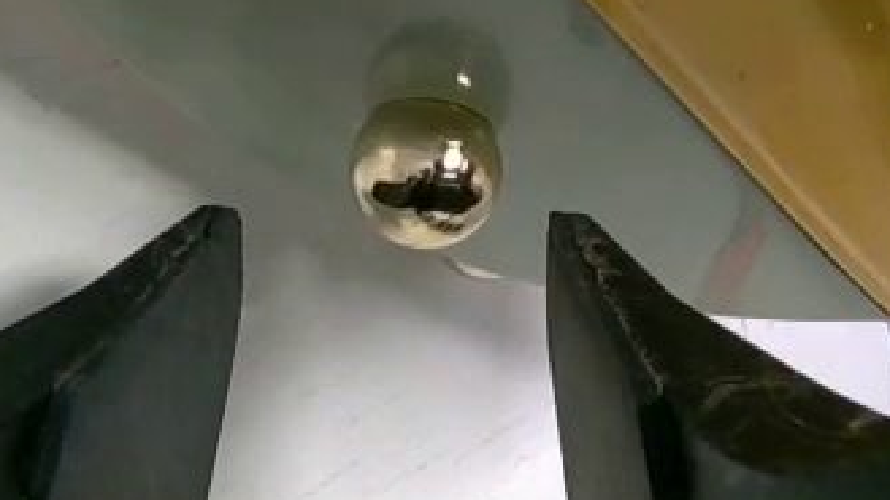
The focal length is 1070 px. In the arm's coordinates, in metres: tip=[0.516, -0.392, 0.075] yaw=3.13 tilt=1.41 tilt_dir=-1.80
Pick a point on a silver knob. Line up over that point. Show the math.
Silver knob: pixel (428, 163)
Going straight down, the gripper lands at: (122, 292)
Gap right in the picture ~ 0.002 m
Gap up in the picture ~ 0.009 m
Picture right, in the arm's axes = (cos(yaw), sin(yaw)) = (cos(3.13), sin(3.13)) = (-1.000, 0.012)
Picture up, in the arm's axes = (-sin(yaw), cos(yaw)) = (-0.012, -1.000)
Move = gap right * picture right + gap up * picture up = 0.002 * (-1.000, 0.012) + 0.009 * (-0.012, -1.000) = (-0.002, -0.009) m
New position = tip + move = (0.516, -0.392) + (-0.002, -0.009) = (0.514, -0.401) m
Distance to move = sqrt((-0.002)**2 + (-0.009)**2) = 0.009 m
Lined up before the move (within 0.02 m)? 0.009 < 0.02, so yes
